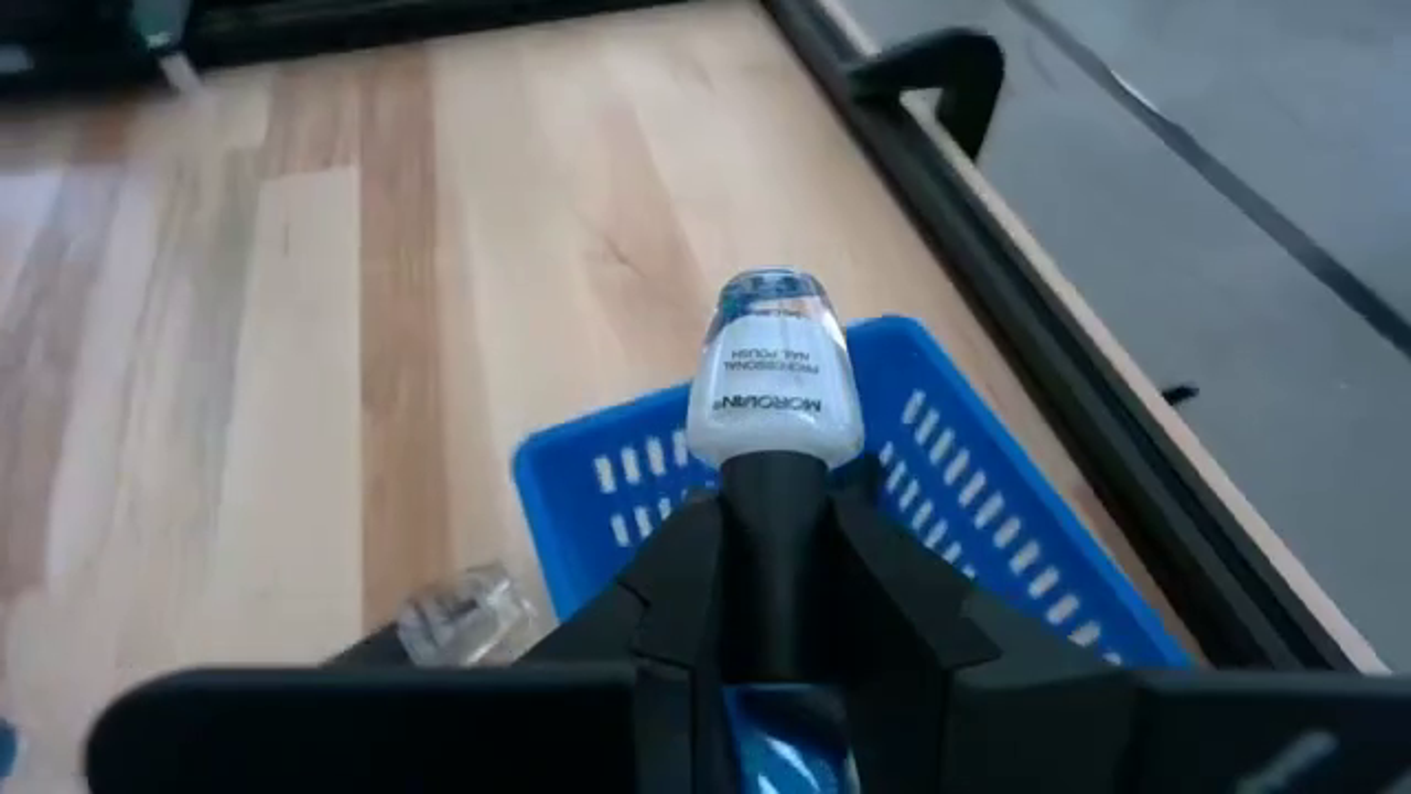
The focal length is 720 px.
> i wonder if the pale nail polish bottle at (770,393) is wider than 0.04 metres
no
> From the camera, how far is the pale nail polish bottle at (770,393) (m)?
0.104 metres
